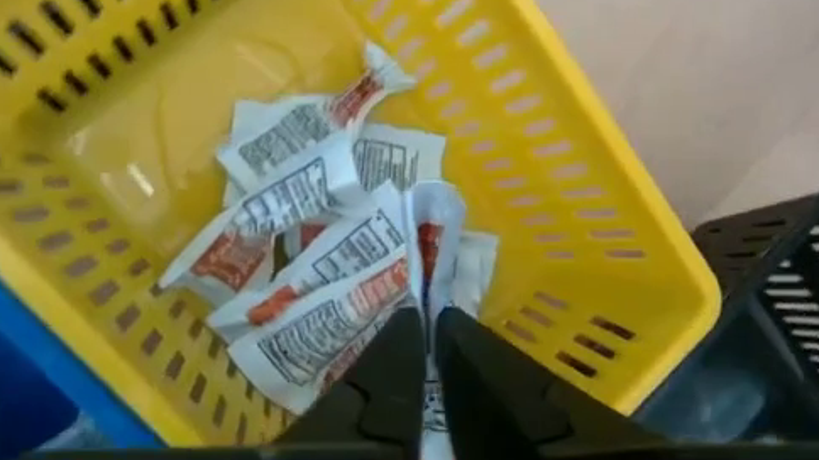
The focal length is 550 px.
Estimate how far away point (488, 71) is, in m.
0.14
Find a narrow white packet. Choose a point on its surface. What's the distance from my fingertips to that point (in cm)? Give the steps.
Where the fingertips would meet: at (425, 326), depth ≈ 11.0 cm
Narrow white packet: at (222, 266), depth ≈ 14.1 cm
Forward = object depth − fingertip depth = 14.1 − 11.0 = 3.1 cm
Right of the fingertips ≈ -4.9 cm
Down from the fingertips ≈ -1.0 cm
Straight-line distance = √(forward² + right² + down²) = √(3.1² + (-4.9)² + (-1.0)²) = 5.9 cm
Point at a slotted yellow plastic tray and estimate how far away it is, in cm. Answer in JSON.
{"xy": [38, 90], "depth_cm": 12.2}
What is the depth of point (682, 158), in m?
0.19
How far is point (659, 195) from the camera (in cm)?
12.3
